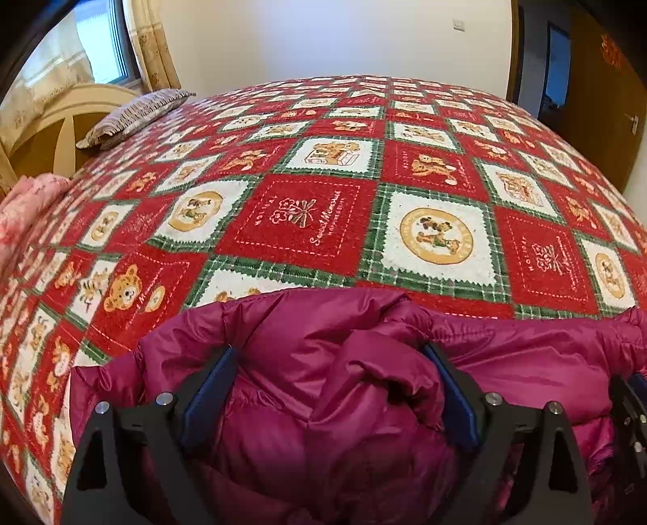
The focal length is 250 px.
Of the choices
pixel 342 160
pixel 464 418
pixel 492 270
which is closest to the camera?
pixel 464 418

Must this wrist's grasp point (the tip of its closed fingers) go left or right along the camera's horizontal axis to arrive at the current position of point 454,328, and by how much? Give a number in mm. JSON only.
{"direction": "right", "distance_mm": 57}

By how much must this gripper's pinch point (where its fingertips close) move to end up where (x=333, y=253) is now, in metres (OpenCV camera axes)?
(0.005, -0.049, 0.010)

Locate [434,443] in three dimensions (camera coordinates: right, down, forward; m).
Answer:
(0.039, 0.059, 0.069)

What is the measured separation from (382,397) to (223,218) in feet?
0.524

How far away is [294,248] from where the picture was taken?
0.145 m

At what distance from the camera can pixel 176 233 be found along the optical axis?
6.67 inches

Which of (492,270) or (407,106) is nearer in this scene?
(492,270)

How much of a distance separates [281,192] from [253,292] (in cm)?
8.8

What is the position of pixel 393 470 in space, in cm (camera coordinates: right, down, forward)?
(2.3, 6.6, 6.4)

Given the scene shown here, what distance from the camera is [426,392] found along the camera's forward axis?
0.245 feet

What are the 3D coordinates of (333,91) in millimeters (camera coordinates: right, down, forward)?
(19, -453, 478)

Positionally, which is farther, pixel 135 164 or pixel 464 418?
pixel 135 164

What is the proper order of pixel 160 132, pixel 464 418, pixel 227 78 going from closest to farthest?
pixel 464 418, pixel 160 132, pixel 227 78

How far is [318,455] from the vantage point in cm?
6.7

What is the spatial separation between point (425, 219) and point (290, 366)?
124 millimetres

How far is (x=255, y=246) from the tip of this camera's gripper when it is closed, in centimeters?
7.2

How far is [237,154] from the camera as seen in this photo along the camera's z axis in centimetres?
25.1

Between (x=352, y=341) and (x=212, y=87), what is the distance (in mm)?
2164

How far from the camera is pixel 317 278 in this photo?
0.131m

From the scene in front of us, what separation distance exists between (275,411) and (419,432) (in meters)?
0.054

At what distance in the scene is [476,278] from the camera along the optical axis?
124 mm

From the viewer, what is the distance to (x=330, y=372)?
8.1cm

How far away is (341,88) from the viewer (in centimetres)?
50.7

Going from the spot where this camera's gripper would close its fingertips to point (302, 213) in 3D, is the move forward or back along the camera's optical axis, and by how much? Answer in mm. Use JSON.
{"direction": "forward", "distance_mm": 31}

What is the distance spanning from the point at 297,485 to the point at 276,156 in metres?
0.255

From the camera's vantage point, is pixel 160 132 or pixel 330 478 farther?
pixel 160 132
